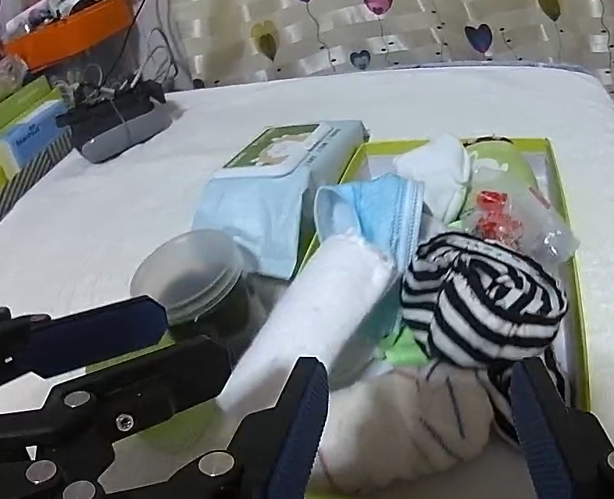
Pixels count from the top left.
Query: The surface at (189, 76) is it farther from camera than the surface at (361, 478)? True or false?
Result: true
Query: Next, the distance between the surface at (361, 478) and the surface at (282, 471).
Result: 10.2 cm
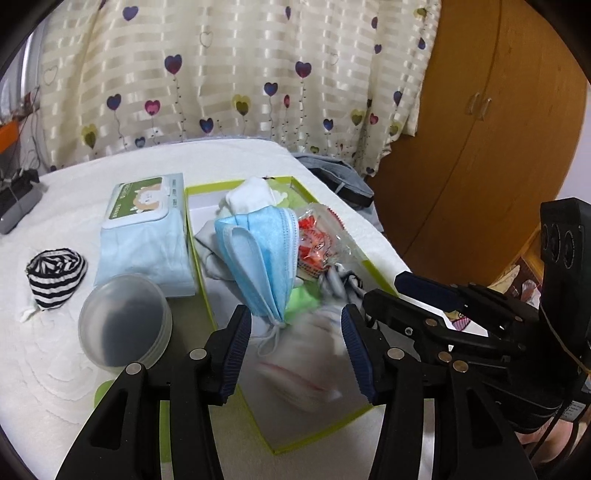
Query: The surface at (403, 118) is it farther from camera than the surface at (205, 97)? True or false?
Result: true
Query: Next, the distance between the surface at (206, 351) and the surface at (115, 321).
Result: 9.4 cm
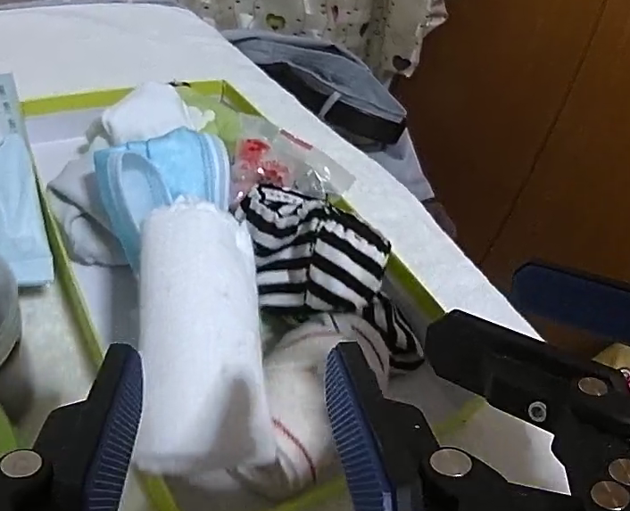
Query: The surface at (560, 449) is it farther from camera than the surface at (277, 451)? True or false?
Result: false
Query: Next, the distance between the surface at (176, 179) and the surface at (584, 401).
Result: 17.3 cm
